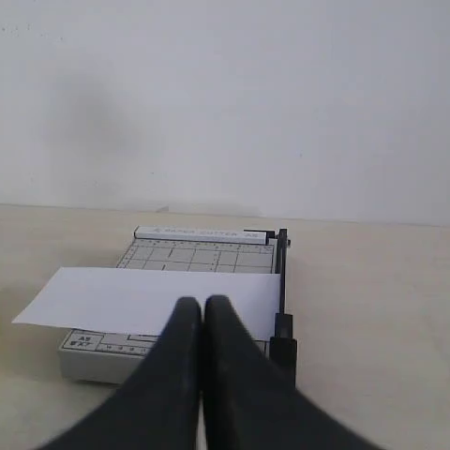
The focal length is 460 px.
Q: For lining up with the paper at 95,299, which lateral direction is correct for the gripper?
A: Left
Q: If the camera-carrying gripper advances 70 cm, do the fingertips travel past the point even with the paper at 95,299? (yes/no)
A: Yes
